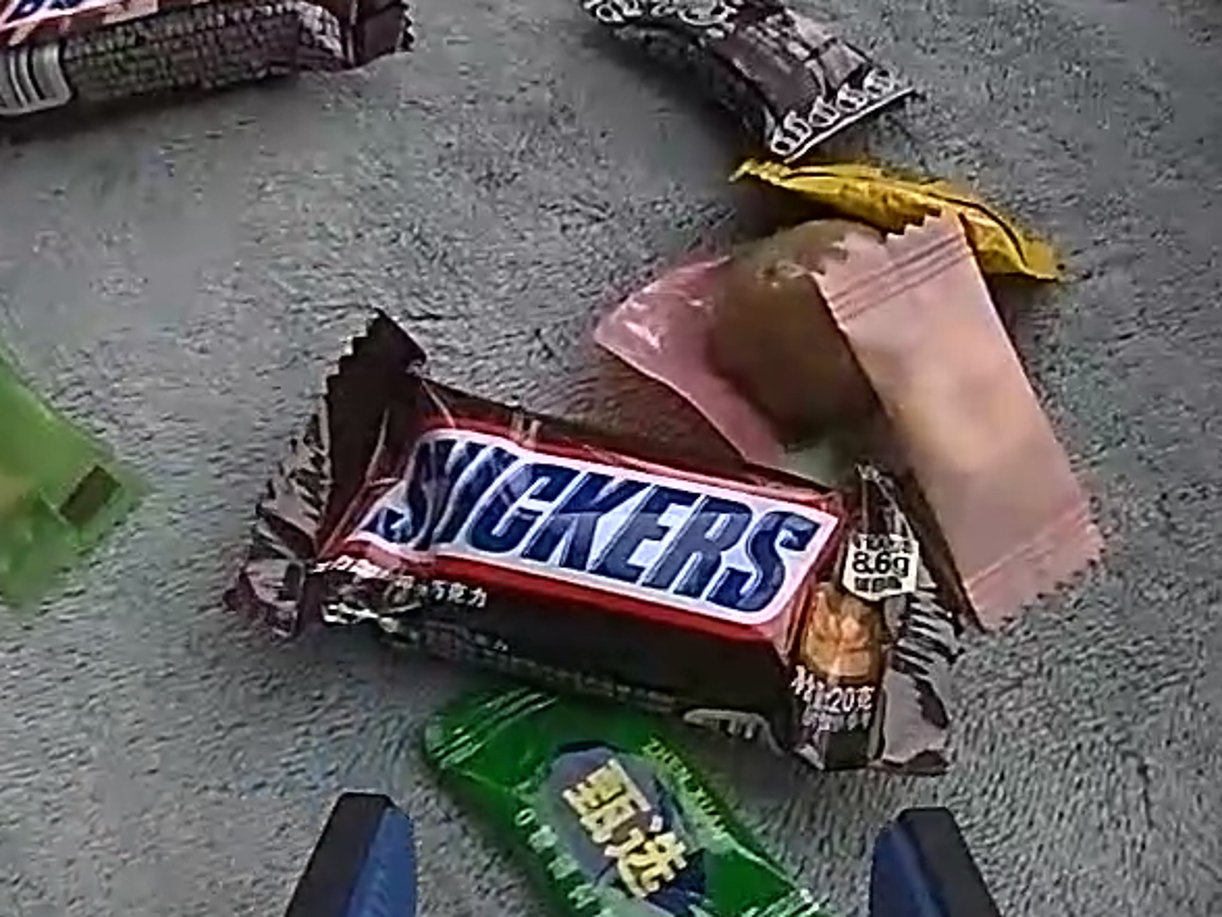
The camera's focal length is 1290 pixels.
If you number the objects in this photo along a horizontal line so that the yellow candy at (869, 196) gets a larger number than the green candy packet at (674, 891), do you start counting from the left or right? left
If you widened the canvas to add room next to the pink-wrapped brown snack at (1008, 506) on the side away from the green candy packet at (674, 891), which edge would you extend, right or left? right
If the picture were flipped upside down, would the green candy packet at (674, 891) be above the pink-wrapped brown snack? yes
